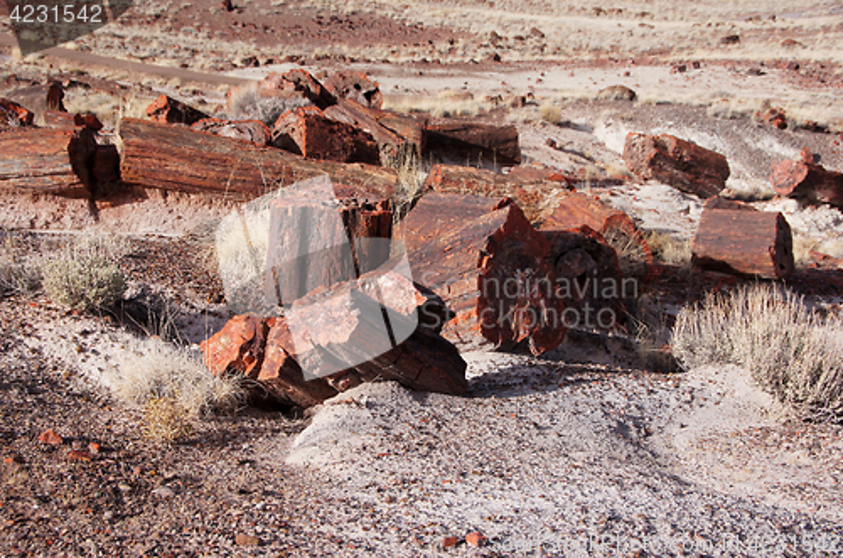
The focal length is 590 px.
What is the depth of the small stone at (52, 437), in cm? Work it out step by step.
Endpoints: (38, 438), (62, 438)
True size ≈ 13.1 cm
Apparent size = 62 − 38 = 24 px
Depth = focal length × true size / apparent size = 590 × 13.1 / 24 = 322.0 cm
